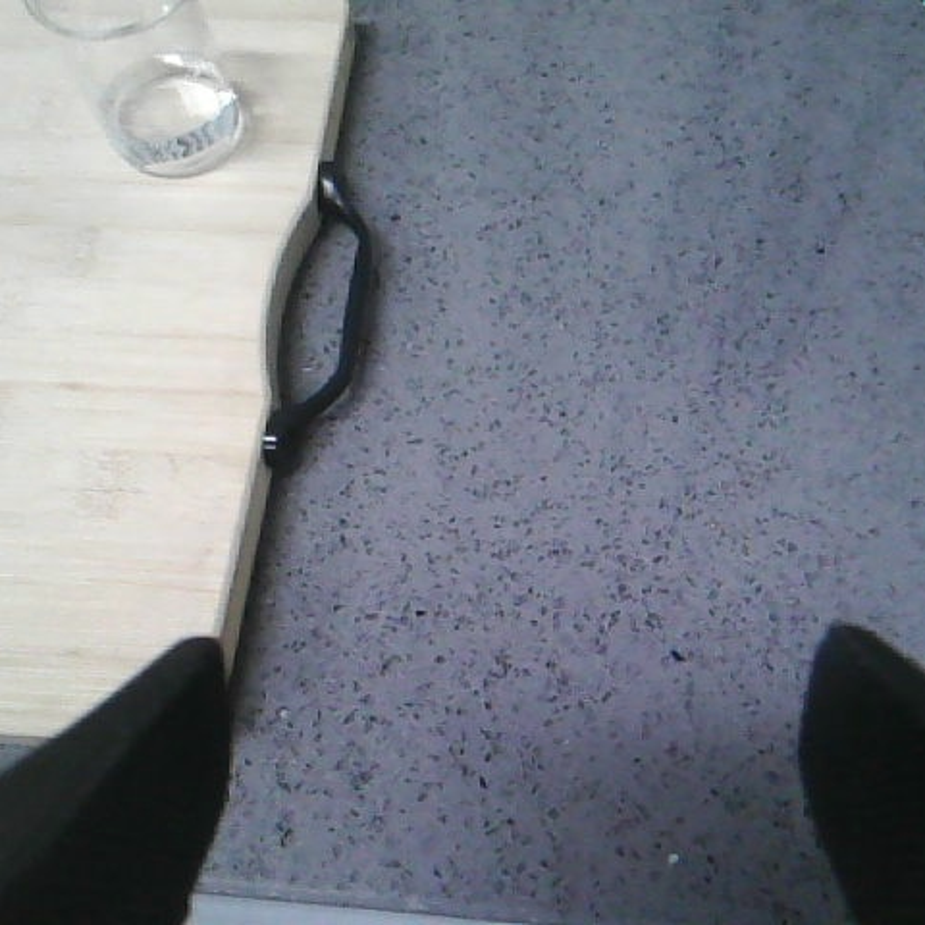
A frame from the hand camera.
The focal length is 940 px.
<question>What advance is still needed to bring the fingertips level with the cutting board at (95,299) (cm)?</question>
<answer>19.6 centimeters</answer>
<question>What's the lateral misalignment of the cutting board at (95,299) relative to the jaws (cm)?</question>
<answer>Left: 13.3 centimeters</answer>
